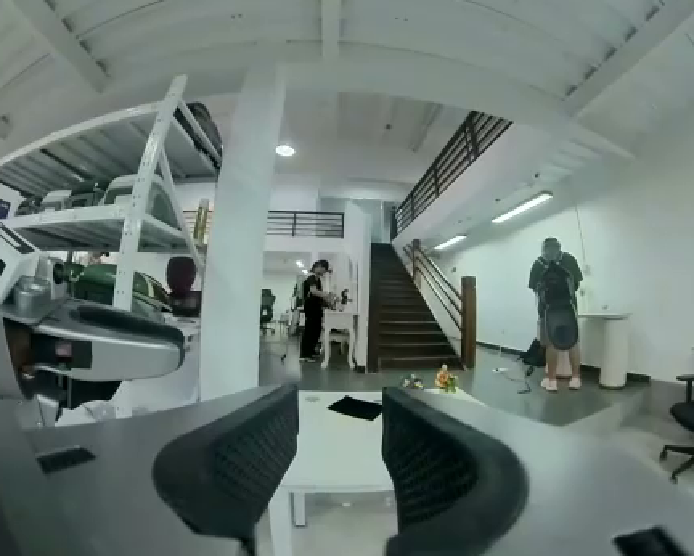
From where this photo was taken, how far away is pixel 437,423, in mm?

It's 69 millimetres away.

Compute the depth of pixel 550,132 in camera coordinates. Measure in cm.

Depth: 155.2 centimetres.

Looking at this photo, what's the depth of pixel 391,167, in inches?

Somewhere near 238.2 inches.

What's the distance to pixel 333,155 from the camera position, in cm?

593.4 centimetres from the camera.

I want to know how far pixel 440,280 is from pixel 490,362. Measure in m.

Somewhere around 1.678 metres.

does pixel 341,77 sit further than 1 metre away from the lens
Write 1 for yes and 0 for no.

1

